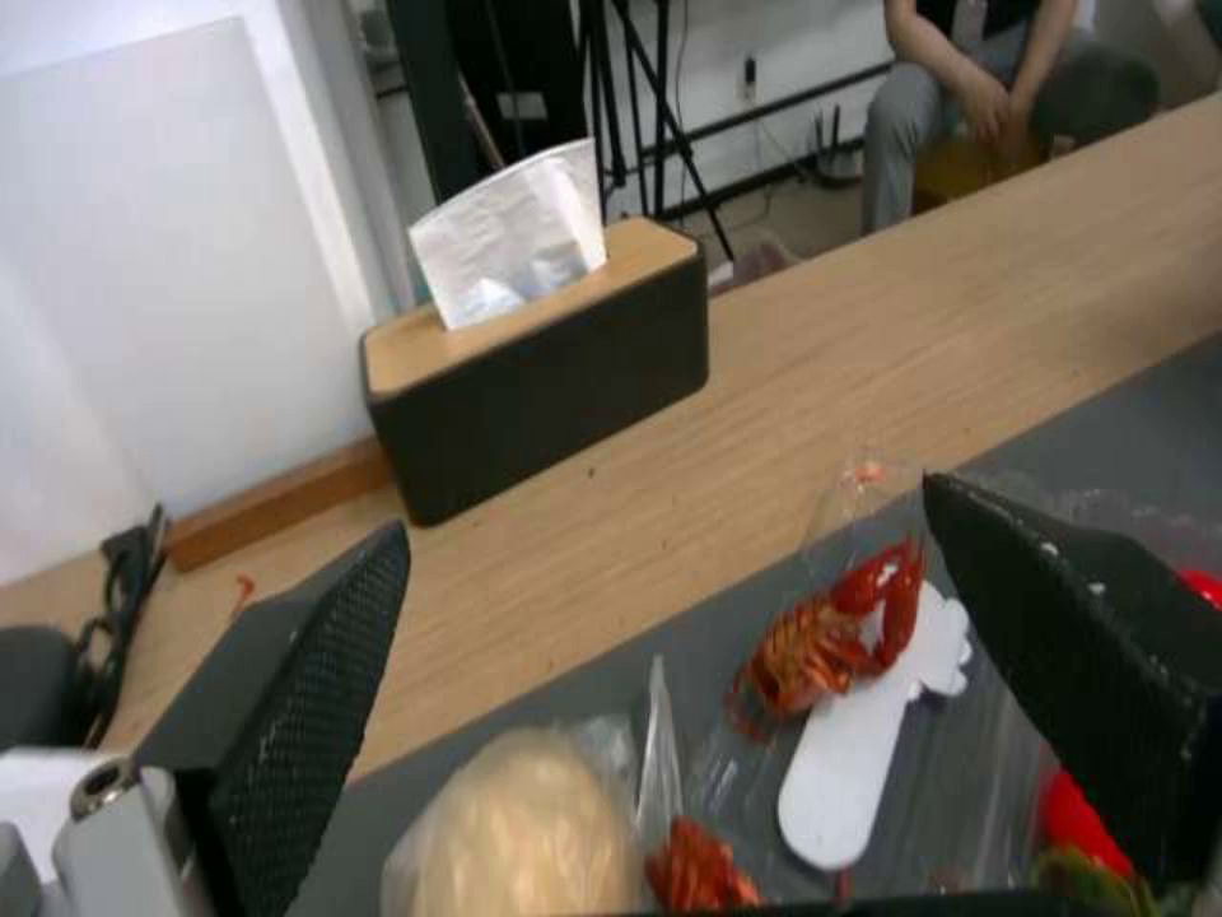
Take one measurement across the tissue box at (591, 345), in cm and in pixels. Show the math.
Actual size ~ 23.1 cm
Opposite edges: (380, 436), (706, 296)
Apparent size = sqrt((706 - 380)**2 + (436 - 296)**2) = 355 px
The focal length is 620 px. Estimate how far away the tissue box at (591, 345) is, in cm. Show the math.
Depth = focal length * actual size / apparent size = 620 * 23.1 / 355 = 40.3 cm
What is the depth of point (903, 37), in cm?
163.2
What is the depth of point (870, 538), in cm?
33.9
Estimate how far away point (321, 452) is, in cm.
44.2
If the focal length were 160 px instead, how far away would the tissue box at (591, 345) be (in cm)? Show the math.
Depth = focal length * actual size / apparent size = 160 * 23.1 / 355 = 10.4 cm
